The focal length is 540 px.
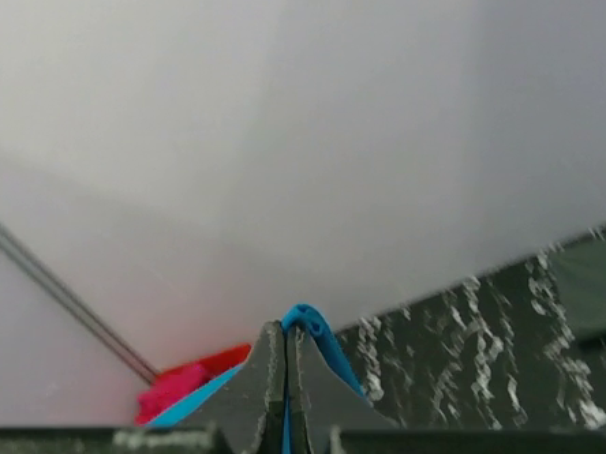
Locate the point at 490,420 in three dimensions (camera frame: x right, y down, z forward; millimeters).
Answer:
(265, 274, 740)

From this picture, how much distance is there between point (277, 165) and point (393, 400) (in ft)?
1.441

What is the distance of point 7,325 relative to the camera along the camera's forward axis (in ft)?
3.301

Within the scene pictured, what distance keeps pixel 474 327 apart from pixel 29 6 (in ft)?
2.845

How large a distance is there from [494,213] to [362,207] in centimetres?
22.5

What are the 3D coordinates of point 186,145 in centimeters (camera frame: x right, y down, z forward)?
(-19.8, -13.8, 91.4)

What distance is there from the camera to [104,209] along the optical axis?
3.306 feet

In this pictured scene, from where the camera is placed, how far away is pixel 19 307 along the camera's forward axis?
1.044 metres

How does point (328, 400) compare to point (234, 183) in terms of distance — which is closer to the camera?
point (328, 400)

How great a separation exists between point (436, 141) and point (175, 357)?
0.765m

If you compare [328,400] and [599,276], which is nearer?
[328,400]

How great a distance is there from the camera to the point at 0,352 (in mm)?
974

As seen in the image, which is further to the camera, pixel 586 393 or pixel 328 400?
pixel 586 393

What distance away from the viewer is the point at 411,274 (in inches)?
40.02

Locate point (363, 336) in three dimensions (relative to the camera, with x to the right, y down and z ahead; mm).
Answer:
(121, 218, 1054)

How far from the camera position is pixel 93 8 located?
804 mm

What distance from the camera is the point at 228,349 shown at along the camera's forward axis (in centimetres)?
116.2

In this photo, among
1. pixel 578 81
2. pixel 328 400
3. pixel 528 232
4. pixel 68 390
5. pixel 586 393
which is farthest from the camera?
pixel 68 390

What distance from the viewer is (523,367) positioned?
78.1 cm

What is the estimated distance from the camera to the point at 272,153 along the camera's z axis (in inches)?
35.63

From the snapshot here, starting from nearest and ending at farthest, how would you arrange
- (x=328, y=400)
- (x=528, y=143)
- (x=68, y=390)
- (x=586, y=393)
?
1. (x=328, y=400)
2. (x=586, y=393)
3. (x=528, y=143)
4. (x=68, y=390)

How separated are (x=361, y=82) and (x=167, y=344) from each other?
2.400 ft

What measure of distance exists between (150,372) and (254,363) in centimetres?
122.9
